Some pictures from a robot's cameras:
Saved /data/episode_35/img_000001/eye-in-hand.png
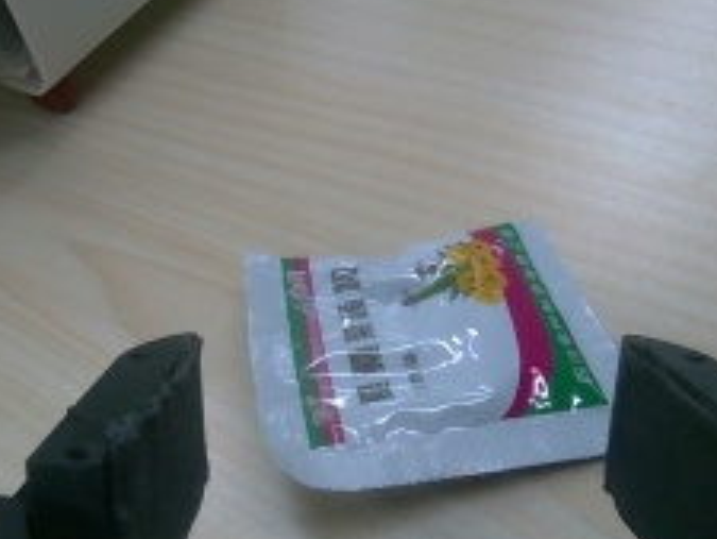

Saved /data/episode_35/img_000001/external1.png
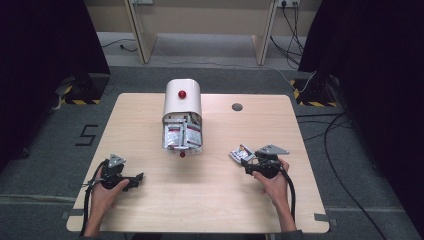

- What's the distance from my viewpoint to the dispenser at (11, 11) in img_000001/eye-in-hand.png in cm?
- Close to 19.6 centimeters.
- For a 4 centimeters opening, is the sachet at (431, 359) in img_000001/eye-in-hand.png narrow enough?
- No
